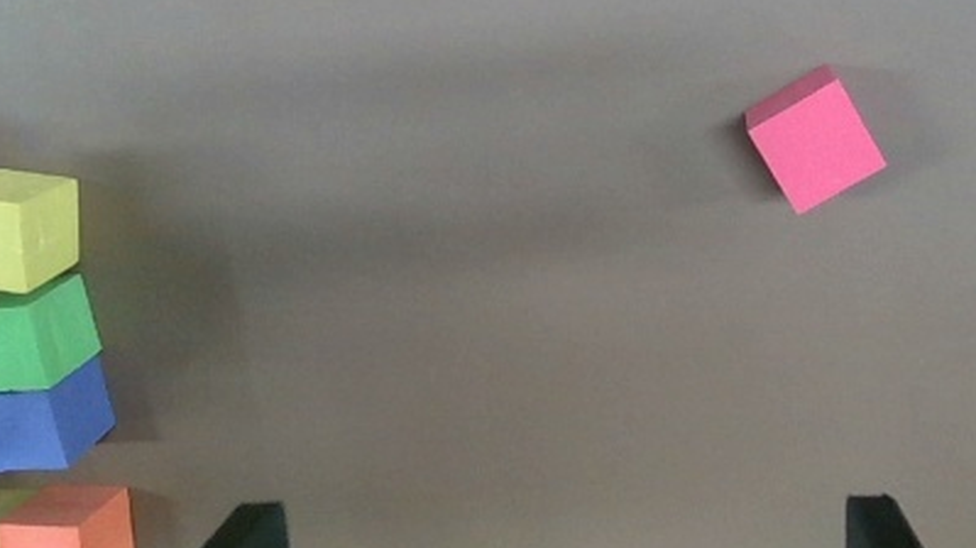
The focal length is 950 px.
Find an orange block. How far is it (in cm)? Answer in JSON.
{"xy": [64, 544], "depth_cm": 65.4}
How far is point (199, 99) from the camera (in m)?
0.627
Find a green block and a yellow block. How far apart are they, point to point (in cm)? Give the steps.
Green block: at (20, 343), depth ≈ 61.1 cm
Yellow block: at (3, 221), depth ≈ 58.3 cm
Offset in the image plane ≈ 8.2 cm
Depth offset = 61.1 - 58.3 = 2.8 cm
Straight-line distance = sqrt(offset in the image plane^2 + depth offset^2) = sqrt(8.2^2 + 2.8^2) = 8.7 cm
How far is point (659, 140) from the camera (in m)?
0.611
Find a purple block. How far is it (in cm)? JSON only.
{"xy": [25, 429], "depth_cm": 63.1}
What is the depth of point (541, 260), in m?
0.639
